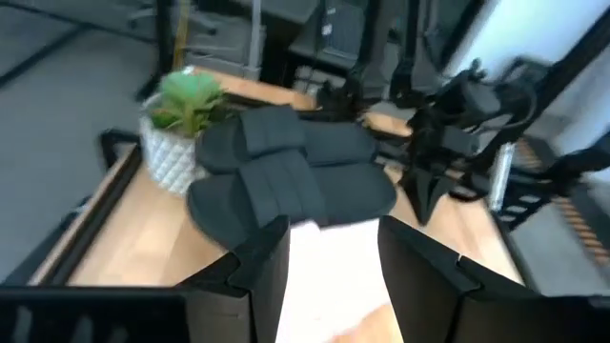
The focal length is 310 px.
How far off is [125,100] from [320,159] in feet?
6.01

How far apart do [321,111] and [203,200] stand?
1.379 feet

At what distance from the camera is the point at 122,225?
454 millimetres

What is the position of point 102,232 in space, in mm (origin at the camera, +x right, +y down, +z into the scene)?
(-294, 80, 437)

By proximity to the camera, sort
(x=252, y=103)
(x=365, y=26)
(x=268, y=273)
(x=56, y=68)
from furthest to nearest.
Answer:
(x=56, y=68) → (x=252, y=103) → (x=365, y=26) → (x=268, y=273)

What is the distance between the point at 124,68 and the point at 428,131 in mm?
2179

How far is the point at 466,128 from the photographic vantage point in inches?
17.52

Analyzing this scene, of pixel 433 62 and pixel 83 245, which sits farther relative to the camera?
pixel 433 62

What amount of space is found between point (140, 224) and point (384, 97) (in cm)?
49.1

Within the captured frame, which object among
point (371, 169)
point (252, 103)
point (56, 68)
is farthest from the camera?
point (56, 68)

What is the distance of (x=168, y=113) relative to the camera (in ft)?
1.40

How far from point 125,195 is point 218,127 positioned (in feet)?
0.78

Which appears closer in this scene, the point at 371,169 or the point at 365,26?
the point at 371,169

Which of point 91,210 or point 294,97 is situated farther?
point 294,97

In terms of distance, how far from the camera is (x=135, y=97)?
1835 mm

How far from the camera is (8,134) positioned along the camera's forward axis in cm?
141.2

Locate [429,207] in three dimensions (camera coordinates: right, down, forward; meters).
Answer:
(0.181, 0.046, 0.457)

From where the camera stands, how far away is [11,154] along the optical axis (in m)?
1.35

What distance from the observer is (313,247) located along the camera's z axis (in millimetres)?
304

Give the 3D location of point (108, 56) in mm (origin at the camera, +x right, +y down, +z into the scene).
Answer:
(-1344, -805, 2058)

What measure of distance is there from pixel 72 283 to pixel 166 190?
18.2 cm

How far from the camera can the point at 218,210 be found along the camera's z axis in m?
0.31

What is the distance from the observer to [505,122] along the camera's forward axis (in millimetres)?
620
